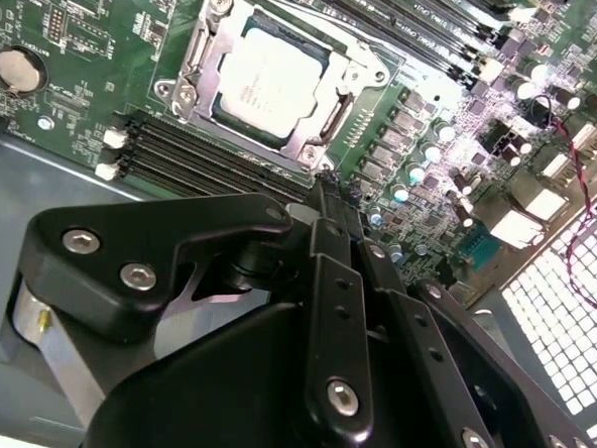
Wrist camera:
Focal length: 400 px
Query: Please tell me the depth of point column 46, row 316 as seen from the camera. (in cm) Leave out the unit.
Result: 7.2
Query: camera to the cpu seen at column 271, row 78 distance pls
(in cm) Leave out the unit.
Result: 19.3
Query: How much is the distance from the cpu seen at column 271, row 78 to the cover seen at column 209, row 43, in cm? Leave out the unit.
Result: 3.3
